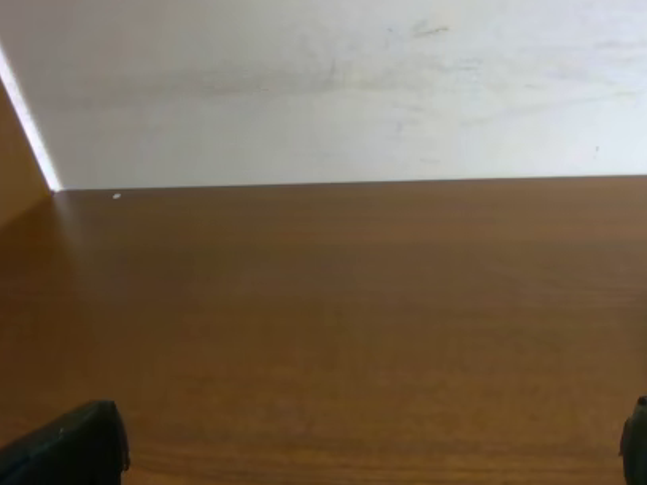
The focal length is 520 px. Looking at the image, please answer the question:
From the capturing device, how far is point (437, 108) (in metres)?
0.57

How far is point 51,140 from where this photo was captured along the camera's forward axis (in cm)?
71.5

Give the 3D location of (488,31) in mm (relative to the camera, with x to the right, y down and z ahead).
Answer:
(173, -221, 522)

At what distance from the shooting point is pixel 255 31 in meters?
0.58

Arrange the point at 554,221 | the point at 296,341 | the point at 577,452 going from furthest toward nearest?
the point at 554,221, the point at 296,341, the point at 577,452

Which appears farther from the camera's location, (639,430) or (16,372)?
(16,372)

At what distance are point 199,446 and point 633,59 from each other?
53.5 cm

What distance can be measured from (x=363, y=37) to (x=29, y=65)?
0.41 metres

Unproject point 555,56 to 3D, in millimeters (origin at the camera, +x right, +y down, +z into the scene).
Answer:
(245, -196, 518)

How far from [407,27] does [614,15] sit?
0.21 meters

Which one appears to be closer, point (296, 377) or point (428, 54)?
point (296, 377)

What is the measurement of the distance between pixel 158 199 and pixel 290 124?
0.640ft

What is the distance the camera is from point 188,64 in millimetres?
618

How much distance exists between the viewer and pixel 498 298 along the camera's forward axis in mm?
397

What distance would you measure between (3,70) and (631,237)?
730 mm

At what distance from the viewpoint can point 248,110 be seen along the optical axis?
630 mm

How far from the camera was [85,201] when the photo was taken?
0.70 meters

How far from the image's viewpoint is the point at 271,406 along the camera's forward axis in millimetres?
335

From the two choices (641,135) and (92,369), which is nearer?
(92,369)

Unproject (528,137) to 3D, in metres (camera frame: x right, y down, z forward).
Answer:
(0.234, -0.120, 0.566)

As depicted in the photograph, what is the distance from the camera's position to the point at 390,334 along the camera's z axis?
0.38 m

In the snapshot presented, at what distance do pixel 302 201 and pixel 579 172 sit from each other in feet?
1.07

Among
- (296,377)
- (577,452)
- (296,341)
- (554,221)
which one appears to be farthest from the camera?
(554,221)
